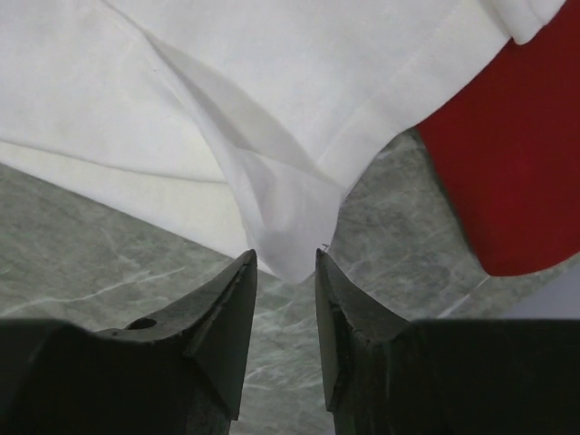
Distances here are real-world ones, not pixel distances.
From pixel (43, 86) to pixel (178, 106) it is 0.065 m.
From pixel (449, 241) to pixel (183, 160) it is 0.176 m.
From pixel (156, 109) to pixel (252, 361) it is 0.194 m.
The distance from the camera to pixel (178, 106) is 0.170 m.
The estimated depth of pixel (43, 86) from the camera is 0.168 m.
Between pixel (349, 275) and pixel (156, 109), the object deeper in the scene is pixel (349, 275).
